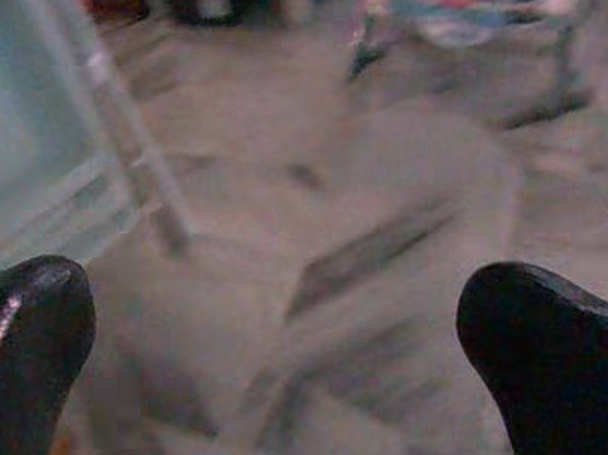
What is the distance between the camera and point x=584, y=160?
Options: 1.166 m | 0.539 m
1.166 m
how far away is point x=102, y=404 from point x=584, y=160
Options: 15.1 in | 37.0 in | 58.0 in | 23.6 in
37.0 in
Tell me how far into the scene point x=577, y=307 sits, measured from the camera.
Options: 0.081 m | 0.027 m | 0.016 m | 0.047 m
0.081 m
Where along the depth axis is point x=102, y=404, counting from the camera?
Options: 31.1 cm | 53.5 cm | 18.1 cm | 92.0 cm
92.0 cm
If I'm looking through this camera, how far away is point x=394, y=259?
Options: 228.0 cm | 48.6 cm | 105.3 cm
105.3 cm
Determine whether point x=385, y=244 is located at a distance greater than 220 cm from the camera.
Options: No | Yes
No
